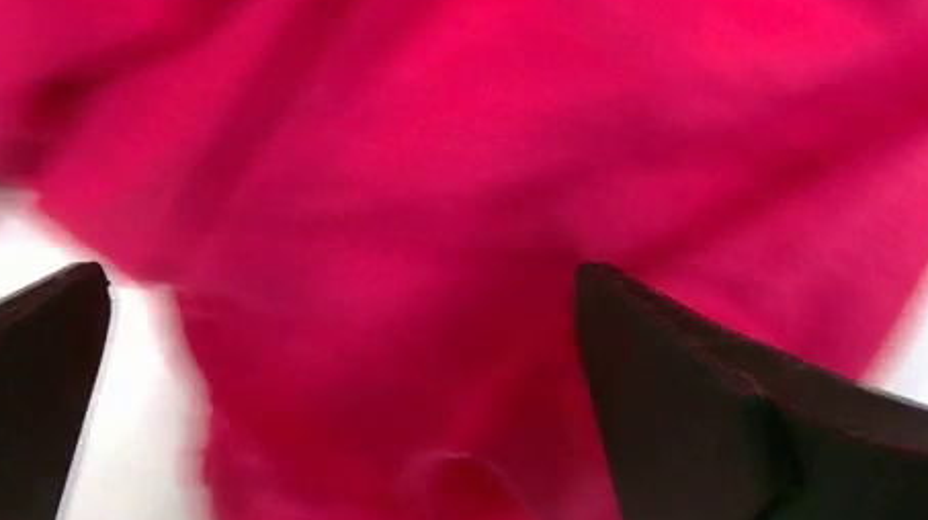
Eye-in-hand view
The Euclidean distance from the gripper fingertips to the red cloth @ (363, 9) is 5.0 centimetres.
